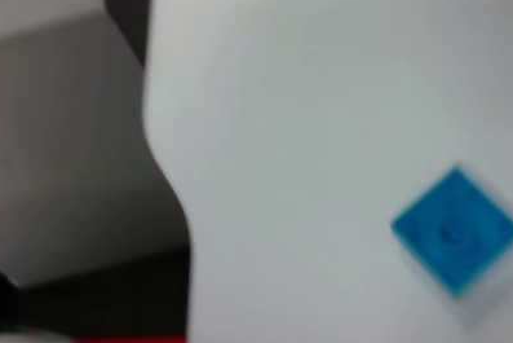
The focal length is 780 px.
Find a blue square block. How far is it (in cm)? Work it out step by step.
Location: (455, 229)
Opposite edges: (423, 195), (490, 264)
Apparent size = √((490 - 423)² + (264 - 195)²) = 96 px
True size ≈ 3.3 cm
Distance from the camera = focal length · true size / apparent size = 780 · 3.3 / 96 = 26.8 cm
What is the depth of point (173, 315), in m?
1.057
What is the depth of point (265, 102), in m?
0.320
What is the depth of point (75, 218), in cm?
89.5
